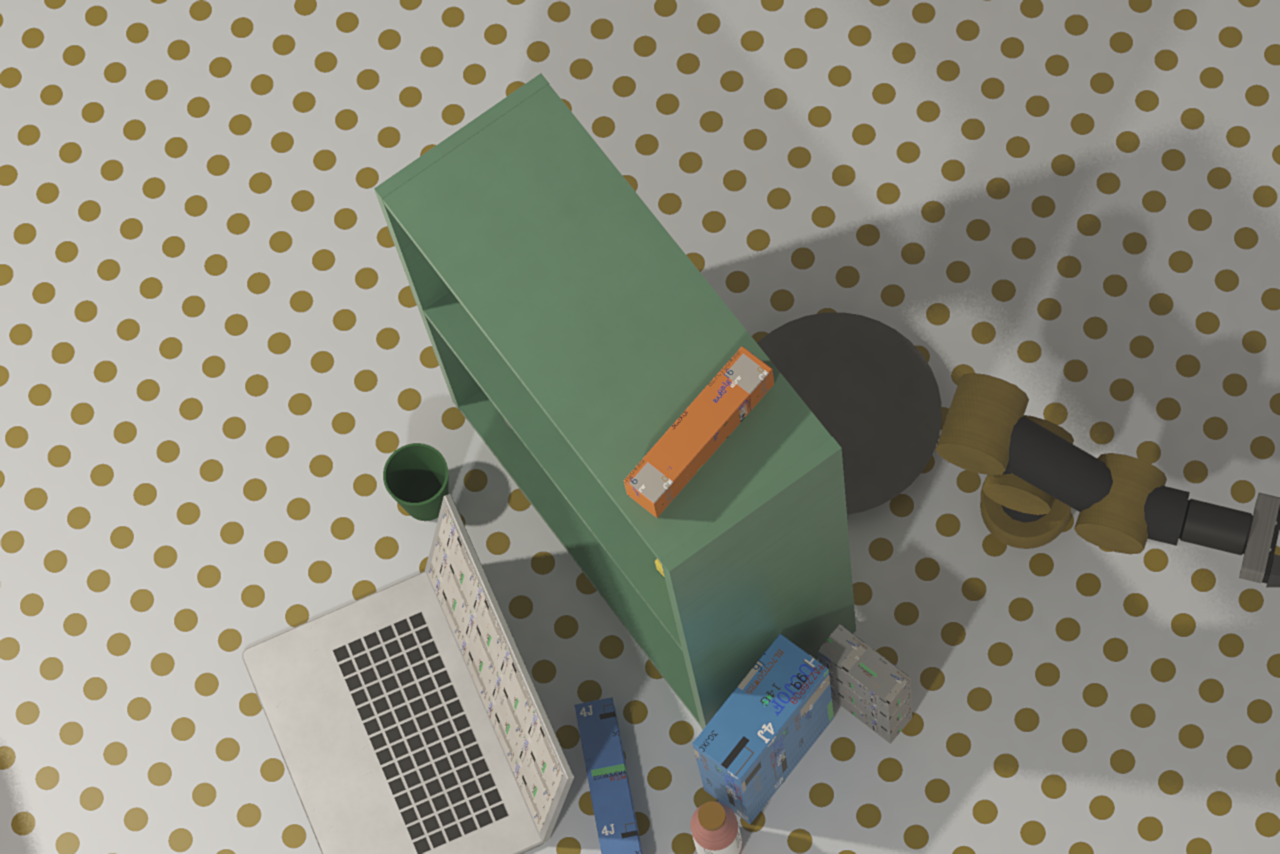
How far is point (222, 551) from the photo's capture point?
4.321 metres

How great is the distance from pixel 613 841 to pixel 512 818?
0.125 metres

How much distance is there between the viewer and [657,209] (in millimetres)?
4422

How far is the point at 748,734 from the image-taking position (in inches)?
156.85

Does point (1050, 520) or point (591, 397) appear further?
point (1050, 520)

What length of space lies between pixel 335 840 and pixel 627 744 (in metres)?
0.347

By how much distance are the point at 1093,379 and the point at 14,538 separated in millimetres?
1274

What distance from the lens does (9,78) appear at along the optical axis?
4547mm

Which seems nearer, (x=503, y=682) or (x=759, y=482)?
(x=759, y=482)

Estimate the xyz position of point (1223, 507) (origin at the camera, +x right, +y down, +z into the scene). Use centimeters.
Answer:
(63.7, 8.8, 405.1)

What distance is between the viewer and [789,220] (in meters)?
4.404

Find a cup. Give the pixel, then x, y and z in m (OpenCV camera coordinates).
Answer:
(417, 480), at (-0.259, 0.062, 4.324)

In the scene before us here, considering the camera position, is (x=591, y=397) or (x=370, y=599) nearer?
(x=591, y=397)

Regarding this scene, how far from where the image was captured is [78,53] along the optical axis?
455.1 centimetres

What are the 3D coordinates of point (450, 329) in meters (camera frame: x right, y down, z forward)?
(-0.206, -0.106, 4.039)

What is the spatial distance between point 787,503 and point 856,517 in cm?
62.0

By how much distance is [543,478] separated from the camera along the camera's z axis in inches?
169.50

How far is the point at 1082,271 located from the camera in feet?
14.285
